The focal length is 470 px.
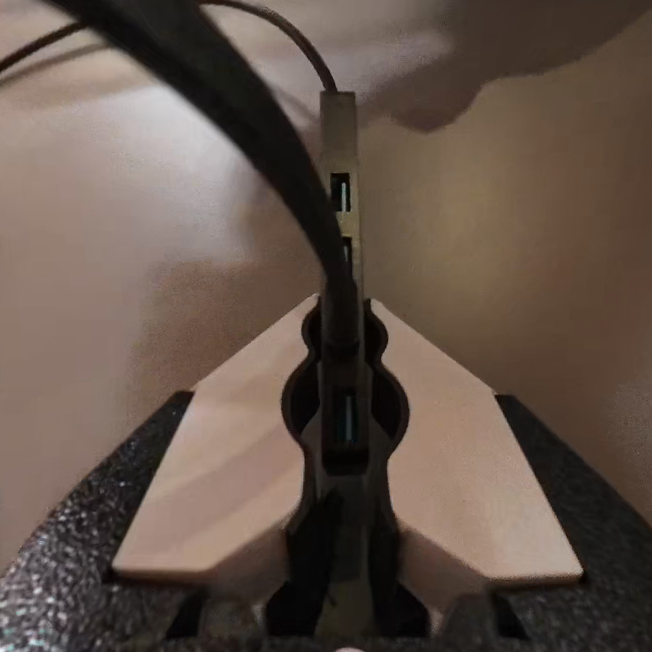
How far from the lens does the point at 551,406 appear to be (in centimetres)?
13.8

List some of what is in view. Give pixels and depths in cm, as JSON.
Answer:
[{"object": "slim grey USB hub", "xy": [339, 152], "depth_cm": 13.3}]

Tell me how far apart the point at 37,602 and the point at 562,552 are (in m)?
0.07

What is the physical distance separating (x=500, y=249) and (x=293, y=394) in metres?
0.10

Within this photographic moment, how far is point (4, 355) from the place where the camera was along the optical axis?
180 millimetres

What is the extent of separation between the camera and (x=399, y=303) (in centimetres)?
16.0

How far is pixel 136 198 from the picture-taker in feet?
0.65

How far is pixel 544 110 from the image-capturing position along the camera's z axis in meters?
0.18

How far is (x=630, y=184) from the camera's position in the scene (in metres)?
0.16

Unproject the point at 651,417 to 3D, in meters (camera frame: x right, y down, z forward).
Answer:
(0.094, 0.027, 0.131)

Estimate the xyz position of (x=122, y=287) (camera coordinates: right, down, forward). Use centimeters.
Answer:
(-7.6, -1.4, 18.3)

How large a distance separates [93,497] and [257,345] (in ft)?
0.16

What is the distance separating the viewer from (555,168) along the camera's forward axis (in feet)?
0.56

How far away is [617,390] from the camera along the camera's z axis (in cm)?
13.6
